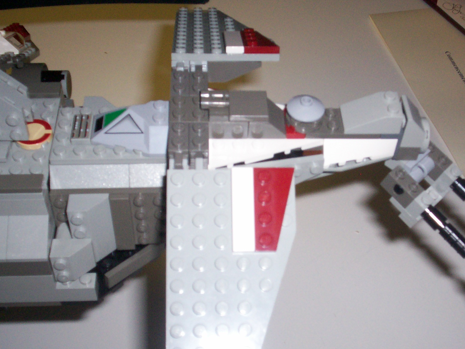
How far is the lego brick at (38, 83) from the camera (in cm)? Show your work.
Edge pixels: (11, 76), (62, 76)
Real size ≈ 2.2 cm
Size in the image = 62 - 11 = 51 px
Focal length ≈ 720 px
Distance from the camera = focal length · real size / size in the image = 720 · 2.2 / 51 = 31.1 cm
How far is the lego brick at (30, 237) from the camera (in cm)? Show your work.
Edge pixels: (27, 215), (27, 260)
Real size ≈ 1.8 cm
Size in the image = 260 - 215 = 45 px
Distance from the camera = focal length · real size / size in the image = 720 · 1.8 / 45 = 28.8 cm
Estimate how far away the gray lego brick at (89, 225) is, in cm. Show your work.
Edge pixels: (86, 193), (96, 261)
Real size ≈ 2.9 cm
Size in the image = √((96 - 86)² + (261 - 193)²) = 69 px
Distance from the camera = focal length · real size / size in the image = 720 · 2.9 / 69 = 30.3 cm
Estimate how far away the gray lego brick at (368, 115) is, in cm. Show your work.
Edge pixels: (341, 114), (403, 114)
Real size ≈ 2.7 cm
Size in the image = 403 - 341 = 62 px
Distance from the camera = focal length · real size / size in the image = 720 · 2.7 / 62 = 31.4 cm
